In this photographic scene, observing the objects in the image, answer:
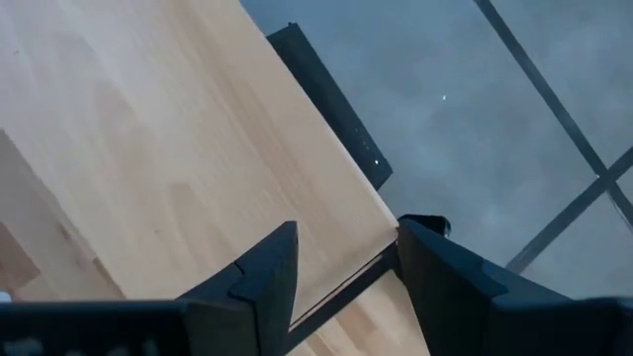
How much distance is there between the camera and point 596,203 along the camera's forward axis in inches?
61.78

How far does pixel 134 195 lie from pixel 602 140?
209.7 cm

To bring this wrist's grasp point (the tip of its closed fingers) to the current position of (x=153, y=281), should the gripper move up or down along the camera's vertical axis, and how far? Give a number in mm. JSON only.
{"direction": "down", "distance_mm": 56}

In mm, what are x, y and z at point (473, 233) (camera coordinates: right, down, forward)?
(652, 238, 1392)

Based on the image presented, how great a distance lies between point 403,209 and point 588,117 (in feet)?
3.76

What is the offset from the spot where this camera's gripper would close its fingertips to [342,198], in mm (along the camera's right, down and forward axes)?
(5, -3, 158)

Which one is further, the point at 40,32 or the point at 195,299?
the point at 40,32

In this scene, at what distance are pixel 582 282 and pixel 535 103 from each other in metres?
0.88

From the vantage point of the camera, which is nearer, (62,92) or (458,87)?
(62,92)

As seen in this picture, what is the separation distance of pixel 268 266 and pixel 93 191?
222 millimetres

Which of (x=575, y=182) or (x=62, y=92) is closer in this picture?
(x=62, y=92)

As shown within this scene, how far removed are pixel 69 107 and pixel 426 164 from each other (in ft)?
4.28

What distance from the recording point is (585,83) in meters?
1.63

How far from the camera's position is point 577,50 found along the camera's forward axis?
1.64 meters

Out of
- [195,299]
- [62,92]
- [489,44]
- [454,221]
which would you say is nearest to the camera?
[195,299]

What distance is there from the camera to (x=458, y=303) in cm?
7.0

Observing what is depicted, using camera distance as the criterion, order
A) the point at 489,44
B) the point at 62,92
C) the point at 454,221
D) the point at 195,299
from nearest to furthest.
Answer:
the point at 195,299 → the point at 62,92 → the point at 454,221 → the point at 489,44

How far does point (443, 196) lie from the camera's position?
54.27 inches

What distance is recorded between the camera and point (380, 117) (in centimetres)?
134.5

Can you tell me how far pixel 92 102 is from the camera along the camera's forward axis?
23.6cm

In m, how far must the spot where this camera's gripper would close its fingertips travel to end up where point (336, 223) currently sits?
0.16

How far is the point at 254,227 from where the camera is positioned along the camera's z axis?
0.824 ft

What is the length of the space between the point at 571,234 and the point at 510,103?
0.69m

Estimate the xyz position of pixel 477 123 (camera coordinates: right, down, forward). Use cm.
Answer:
(69.8, -25.6, 145.3)

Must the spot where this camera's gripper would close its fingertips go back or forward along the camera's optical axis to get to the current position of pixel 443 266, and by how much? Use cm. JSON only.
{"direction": "back", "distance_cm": 3.4}

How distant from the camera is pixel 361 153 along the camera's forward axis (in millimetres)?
811

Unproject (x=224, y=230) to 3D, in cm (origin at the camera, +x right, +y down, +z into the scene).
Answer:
(-7.7, 4.0, 24.6)
